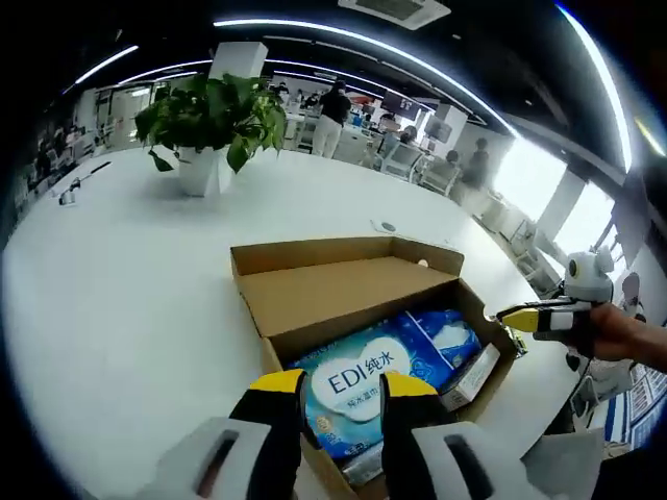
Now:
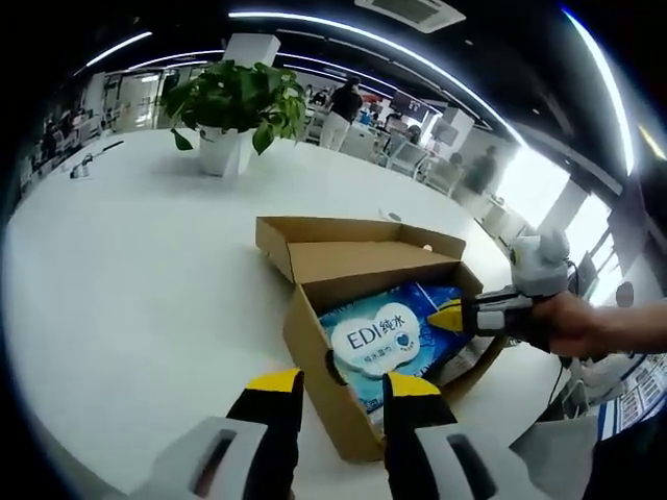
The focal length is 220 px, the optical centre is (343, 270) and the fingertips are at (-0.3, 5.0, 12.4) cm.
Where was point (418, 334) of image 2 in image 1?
[410, 370]
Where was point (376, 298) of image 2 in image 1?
[361, 334]
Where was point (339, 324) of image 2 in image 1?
[319, 366]
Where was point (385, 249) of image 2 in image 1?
[374, 268]
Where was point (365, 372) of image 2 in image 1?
[349, 417]
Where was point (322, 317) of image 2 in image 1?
[300, 360]
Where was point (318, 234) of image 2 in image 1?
[299, 260]
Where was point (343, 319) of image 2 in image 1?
[323, 361]
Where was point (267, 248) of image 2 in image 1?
[237, 287]
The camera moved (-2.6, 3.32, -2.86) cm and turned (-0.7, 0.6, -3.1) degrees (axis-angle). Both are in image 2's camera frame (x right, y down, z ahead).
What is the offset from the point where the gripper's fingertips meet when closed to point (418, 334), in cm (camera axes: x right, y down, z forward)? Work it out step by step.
Same point in image 1: (410, 370)
Lens distortion: too large to triangulate
Depth by eye ≈ 24.4 cm
Right of the camera ≈ 9.0 cm
Down from the camera ≈ 7.6 cm
Offset = (right, down, depth) - fingertips = (9.0, 7.6, 24.4) - (-0.3, 5.0, 12.4) = (9.3, 2.6, 12.0) cm
Between the fingers? no
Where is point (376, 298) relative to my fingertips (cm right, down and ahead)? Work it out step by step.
Same point in image 1: (361, 334)
Lens distortion: small
With the camera's turn undone = (361, 334) rotated by (0.7, -0.6, 3.1) degrees = (355, 332)
Disparity in y = 332 - 298 = 34 px
Pixels from centre = 332 - 270 = 62 px
Depth = (focal length · move down - pixels from centre · move ahead) / disparity = (220 · 3.32 - 62 · (-2.86)) / 34 = (730.4 - (-177.32)) / 34 = 907.72 / 34 = 26.7 cm
Right of the camera = (x - centre x) · depth / focal length = (376 - 343) · 26.7 / 220 = 4.0 cm
Down from the camera = (y - centre y) · depth / focal length = (298 - 270) · 26.7 / 220 = 3.4 cm
Offset = (right, down, depth) - fingertips = (4.0, 3.4, 26.7) - (-0.3, 5.0, 12.4) = (4.3, -1.6, 14.3) cm
Between the fingers? no
